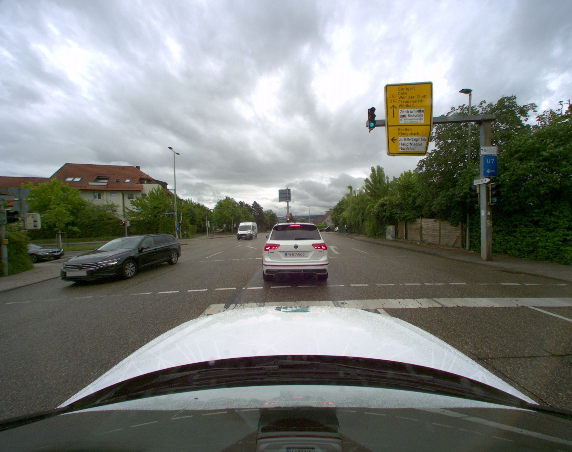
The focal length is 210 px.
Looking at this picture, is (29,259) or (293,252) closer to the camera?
(293,252)

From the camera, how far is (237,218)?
218 ft

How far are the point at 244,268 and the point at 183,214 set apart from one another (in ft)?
111

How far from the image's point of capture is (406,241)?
18.1 m

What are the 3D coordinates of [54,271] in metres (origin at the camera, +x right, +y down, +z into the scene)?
(-10.43, 2.05, 9.46)

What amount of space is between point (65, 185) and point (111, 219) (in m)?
8.79

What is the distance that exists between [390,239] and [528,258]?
37.9 ft

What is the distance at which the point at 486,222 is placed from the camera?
37.8 ft

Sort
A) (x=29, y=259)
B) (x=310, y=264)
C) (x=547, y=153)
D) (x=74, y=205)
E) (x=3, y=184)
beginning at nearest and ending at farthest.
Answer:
(x=310, y=264) < (x=547, y=153) < (x=29, y=259) < (x=74, y=205) < (x=3, y=184)

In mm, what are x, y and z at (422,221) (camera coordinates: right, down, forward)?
(10131, -256, 16300)

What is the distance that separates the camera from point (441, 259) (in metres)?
9.89

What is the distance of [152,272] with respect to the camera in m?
8.14

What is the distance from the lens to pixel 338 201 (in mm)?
48135

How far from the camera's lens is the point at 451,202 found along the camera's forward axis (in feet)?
41.8

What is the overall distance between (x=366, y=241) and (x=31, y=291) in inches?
852

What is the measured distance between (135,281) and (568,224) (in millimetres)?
15185

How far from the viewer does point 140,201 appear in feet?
111

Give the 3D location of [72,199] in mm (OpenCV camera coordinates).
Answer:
(-32184, -3630, 31679)

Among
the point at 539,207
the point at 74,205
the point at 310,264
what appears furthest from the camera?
the point at 74,205

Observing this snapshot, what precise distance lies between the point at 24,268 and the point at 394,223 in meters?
24.5

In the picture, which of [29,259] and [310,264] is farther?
[29,259]

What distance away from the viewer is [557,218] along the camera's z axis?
8.06m

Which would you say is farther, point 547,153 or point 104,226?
point 104,226
